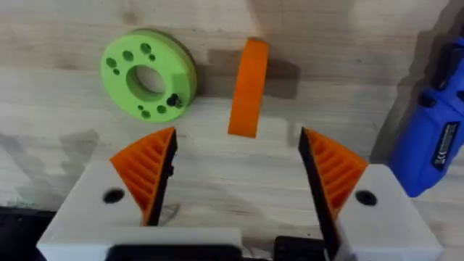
(1) need width of the green disc at pixel (143,48)
[A] 19.1 centimetres
[B] 1.8 centimetres
[C] 8.8 centimetres
[D] 4.0 centimetres
Solution: [C]
(2) Find the distance between the green disc at pixel (143,48) and the camera.
[A] 33.3 centimetres
[B] 11.5 centimetres
[C] 23.4 centimetres
[D] 16.4 centimetres
Solution: [C]
